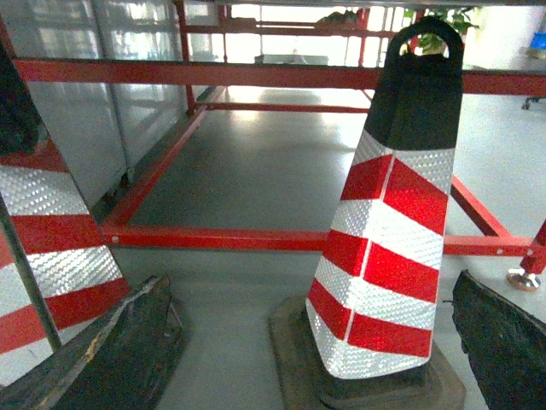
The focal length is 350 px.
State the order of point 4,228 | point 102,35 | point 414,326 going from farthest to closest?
point 102,35, point 414,326, point 4,228

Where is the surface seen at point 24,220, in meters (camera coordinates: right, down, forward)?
(-0.338, 0.010, 0.450)

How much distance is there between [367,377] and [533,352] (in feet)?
2.02

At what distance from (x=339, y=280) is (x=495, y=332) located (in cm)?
51.8

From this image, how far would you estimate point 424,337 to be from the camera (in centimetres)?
61.2

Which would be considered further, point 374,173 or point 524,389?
point 374,173

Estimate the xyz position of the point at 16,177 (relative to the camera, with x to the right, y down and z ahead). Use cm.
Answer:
(-33.9, -4.6, 43.9)

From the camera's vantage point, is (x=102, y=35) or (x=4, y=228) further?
(x=102, y=35)

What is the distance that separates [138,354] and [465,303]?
0.283 feet

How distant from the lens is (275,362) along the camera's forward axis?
741 millimetres

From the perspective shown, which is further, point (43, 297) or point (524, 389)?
point (43, 297)

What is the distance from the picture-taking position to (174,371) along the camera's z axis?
2.343 feet

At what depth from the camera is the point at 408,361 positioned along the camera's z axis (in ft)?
2.05

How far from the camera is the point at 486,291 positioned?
8.9cm

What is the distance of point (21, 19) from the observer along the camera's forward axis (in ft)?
2.57

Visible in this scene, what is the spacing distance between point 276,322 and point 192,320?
206 millimetres

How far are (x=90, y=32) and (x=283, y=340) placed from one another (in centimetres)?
104.9

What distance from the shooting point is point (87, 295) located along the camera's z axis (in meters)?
0.55

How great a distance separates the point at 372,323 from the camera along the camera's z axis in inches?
22.51

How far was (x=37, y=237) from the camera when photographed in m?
0.47

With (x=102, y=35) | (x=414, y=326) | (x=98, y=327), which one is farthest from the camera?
(x=102, y=35)

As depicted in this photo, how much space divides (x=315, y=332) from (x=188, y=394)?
27.9cm

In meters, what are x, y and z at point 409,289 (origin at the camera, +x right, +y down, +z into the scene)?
(0.207, 0.125, 0.556)
